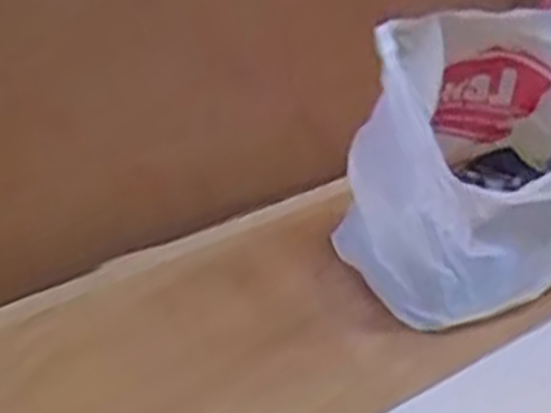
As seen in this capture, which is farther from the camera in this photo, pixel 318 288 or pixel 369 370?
pixel 318 288

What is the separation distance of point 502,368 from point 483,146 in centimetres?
30.6

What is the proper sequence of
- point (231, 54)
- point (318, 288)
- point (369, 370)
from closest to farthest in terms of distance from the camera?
1. point (369, 370)
2. point (318, 288)
3. point (231, 54)

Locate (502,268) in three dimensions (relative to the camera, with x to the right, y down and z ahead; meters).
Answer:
(0.202, 0.055, 0.880)

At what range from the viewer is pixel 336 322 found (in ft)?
2.853

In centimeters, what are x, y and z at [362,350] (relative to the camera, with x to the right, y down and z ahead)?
(7.4, 12.2, 84.0)

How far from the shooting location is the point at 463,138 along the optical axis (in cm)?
100.0

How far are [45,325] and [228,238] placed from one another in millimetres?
214

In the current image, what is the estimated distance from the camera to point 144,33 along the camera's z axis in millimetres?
941

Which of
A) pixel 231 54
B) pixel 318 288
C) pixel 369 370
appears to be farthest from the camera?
pixel 231 54

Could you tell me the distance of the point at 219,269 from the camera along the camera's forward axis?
3.065 feet

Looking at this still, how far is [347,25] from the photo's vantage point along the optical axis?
3.640 feet

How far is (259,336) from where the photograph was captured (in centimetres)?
85.2

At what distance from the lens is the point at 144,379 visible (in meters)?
0.794

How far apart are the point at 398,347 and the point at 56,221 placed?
388mm

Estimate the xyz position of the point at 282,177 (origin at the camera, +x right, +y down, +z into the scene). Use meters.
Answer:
(0.008, -0.033, 1.137)

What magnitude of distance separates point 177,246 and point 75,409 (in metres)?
0.239

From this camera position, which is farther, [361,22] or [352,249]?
[361,22]

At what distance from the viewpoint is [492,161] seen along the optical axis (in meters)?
1.019

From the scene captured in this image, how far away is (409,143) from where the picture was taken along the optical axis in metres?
0.743

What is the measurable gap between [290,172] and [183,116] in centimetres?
14.3

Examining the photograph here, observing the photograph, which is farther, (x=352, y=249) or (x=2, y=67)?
(x=352, y=249)

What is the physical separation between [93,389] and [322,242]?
29.4 cm
